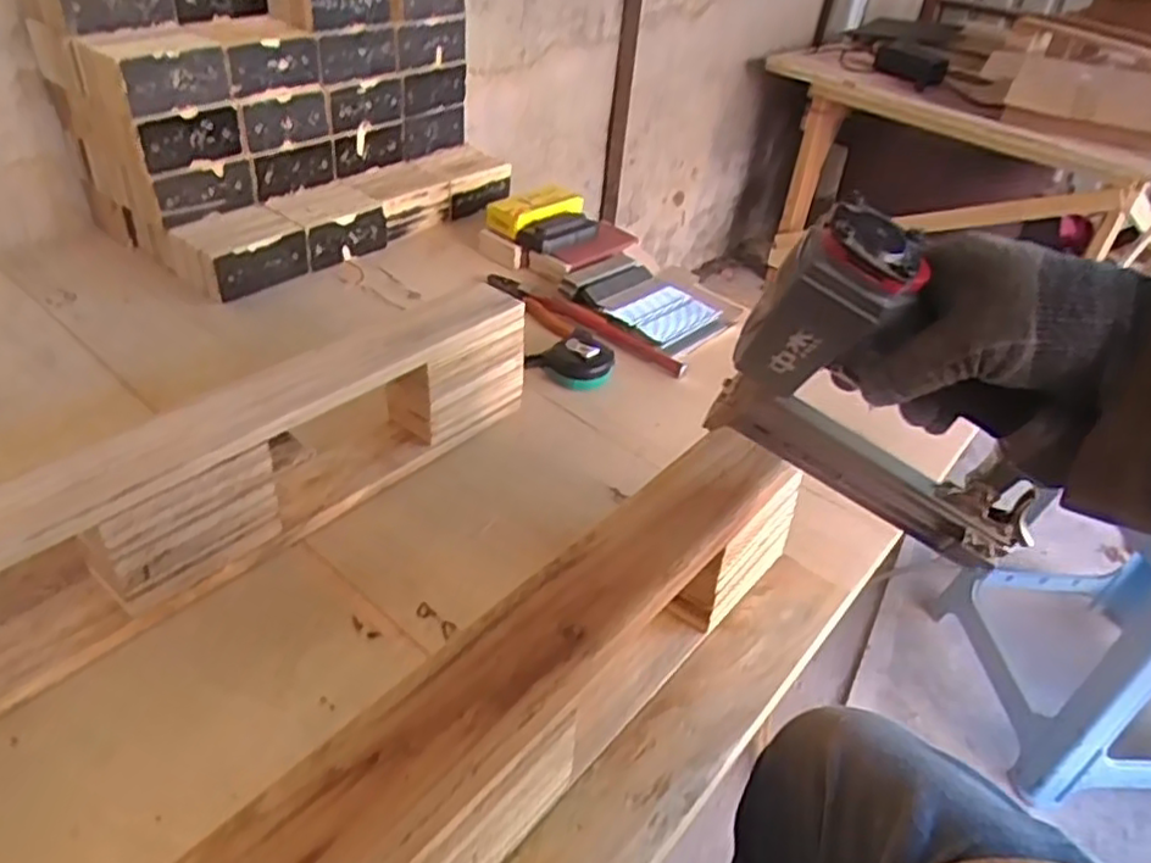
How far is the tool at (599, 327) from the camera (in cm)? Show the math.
Opposite edges: (506, 293), (684, 362)
Real size parallel to the image plane ~ 21.7 cm
Apparent size = sqrt((684 - 506)**2 + (362 - 293)**2) = 191 px
Focal length ~ 790 px
Depth = focal length * real size / apparent size = 790 * 21.7 / 191 = 89.8 cm
